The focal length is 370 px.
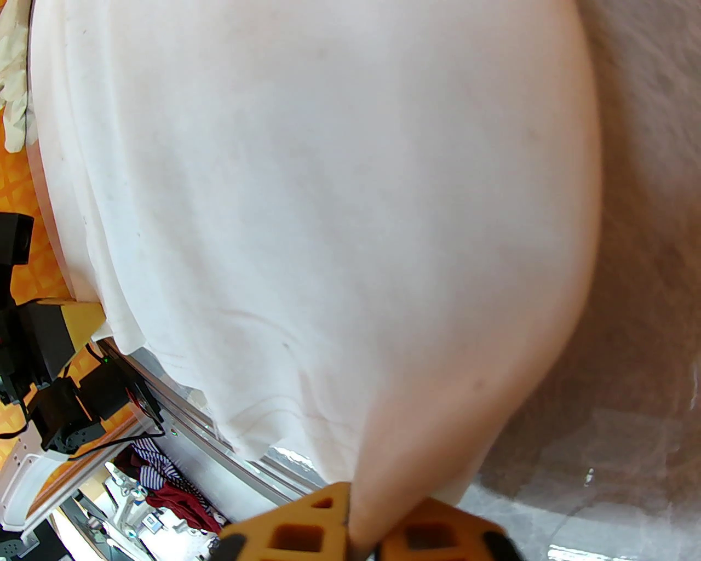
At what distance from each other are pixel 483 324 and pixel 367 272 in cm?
2.9

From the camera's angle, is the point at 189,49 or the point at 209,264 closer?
the point at 189,49

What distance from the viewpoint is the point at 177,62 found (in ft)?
0.28

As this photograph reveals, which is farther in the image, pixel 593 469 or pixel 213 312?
pixel 213 312

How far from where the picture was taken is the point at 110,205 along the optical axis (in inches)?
6.12

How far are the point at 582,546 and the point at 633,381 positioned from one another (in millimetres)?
74

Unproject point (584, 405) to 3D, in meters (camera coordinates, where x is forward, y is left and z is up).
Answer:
(0.066, -0.051, -0.023)

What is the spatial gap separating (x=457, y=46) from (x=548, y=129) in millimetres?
20

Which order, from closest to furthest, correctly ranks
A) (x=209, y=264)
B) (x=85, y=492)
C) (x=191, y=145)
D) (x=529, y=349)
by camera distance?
(x=529, y=349) → (x=191, y=145) → (x=209, y=264) → (x=85, y=492)

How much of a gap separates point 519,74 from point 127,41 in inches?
5.65

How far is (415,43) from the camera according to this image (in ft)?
0.17

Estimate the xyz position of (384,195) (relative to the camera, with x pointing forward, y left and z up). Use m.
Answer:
(0.072, -0.006, 0.021)

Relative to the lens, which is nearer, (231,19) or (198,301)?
(231,19)

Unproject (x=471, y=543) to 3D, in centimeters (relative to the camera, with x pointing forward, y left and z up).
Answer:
(6.0, -2.5, -5.1)

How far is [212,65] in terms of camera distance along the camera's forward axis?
0.08m

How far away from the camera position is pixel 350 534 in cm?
6.8

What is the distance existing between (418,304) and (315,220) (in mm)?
31

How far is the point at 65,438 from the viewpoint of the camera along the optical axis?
298mm

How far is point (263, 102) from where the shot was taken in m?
0.08

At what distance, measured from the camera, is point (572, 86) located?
0.135 ft

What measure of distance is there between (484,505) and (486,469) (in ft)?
0.07

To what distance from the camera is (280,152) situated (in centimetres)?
8.2

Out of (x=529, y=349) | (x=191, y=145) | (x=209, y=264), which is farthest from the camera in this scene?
(x=209, y=264)
